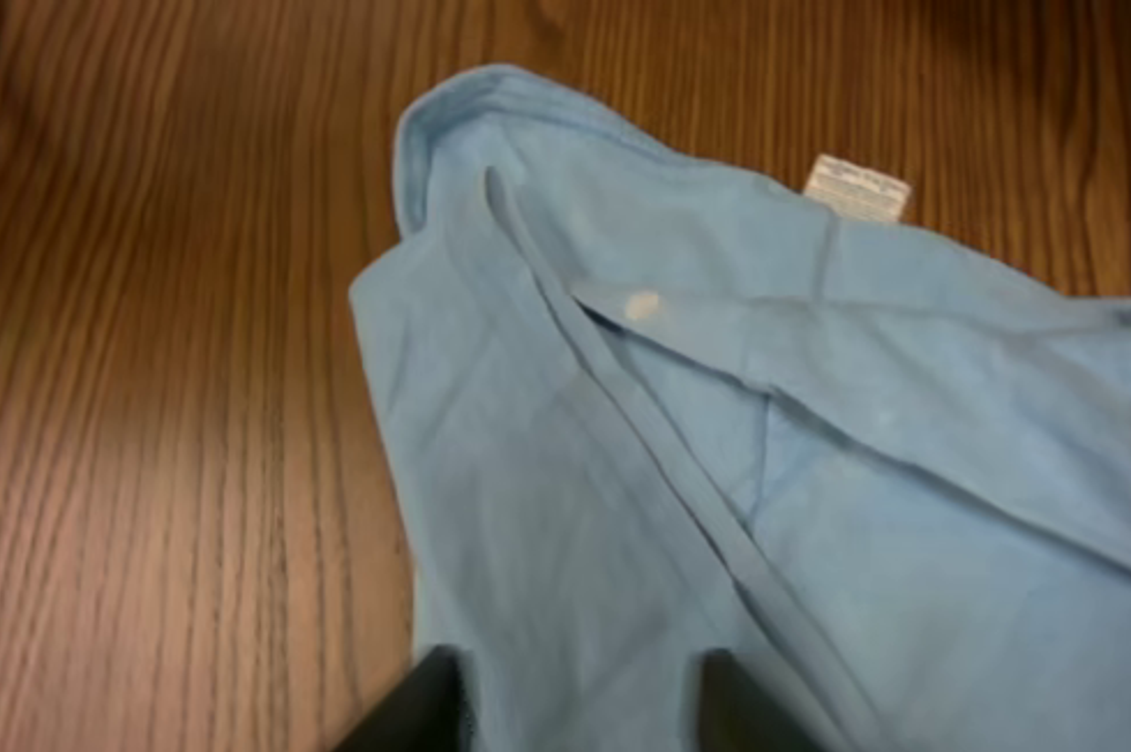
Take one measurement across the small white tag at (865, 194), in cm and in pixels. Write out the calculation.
Actual size ≈ 2.7 cm
Edge pixels: (810, 176), (902, 207)
Apparent size = sqrt((902 - 810)^2 + (207 - 176)^2) = 97 px
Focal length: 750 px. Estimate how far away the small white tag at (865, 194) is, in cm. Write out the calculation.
Depth = focal length * actual size / apparent size = 750 * 2.7 / 97 = 20.9 cm
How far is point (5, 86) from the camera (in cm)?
24.1
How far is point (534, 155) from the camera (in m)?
0.196
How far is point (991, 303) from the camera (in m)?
0.189
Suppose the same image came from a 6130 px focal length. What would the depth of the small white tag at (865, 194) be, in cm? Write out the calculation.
Depth = focal length * actual size / apparent size = 6130 * 2.7 / 97 = 170.6 cm
